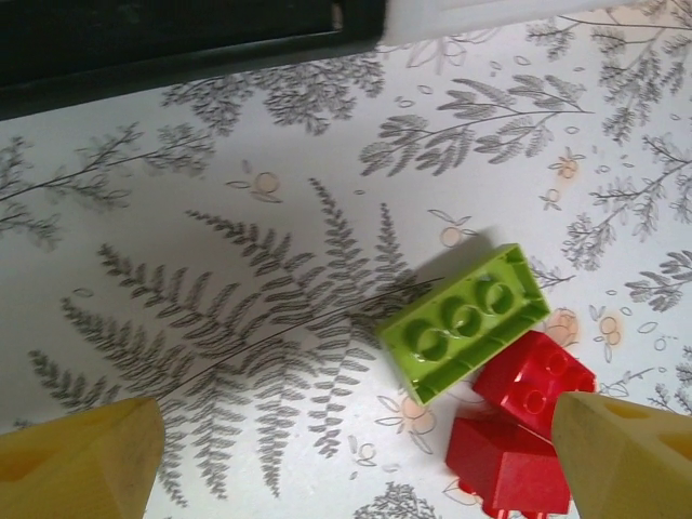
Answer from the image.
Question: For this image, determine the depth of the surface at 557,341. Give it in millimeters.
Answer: 179 mm

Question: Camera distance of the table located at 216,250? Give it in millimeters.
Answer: 142 mm

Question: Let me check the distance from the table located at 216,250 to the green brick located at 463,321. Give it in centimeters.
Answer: 9.2 cm

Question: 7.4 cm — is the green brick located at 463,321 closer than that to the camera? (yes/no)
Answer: No

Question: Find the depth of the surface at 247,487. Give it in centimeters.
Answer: 14.5 cm

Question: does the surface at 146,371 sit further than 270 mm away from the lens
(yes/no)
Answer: No

